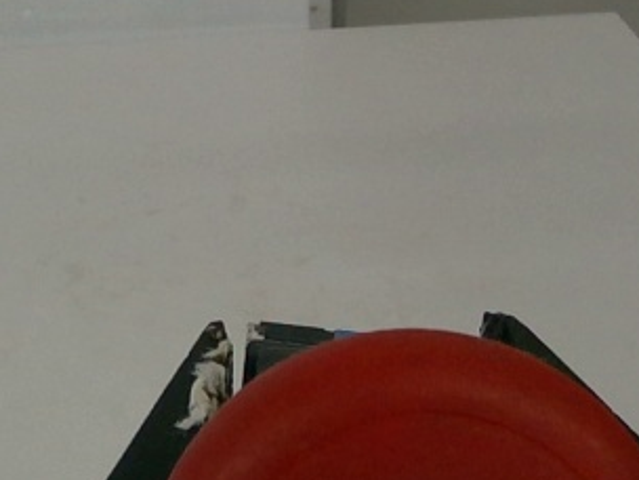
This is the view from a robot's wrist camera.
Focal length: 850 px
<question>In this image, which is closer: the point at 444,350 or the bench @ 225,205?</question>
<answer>The point at 444,350</answer>
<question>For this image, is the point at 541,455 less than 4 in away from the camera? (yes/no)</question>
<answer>Yes</answer>
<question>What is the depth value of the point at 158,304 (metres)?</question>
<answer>0.470 m</answer>
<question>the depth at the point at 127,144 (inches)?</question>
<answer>22.3 in</answer>
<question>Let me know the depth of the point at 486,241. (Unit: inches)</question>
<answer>20.4 in</answer>
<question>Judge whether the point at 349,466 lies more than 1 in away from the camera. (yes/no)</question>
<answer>Yes</answer>
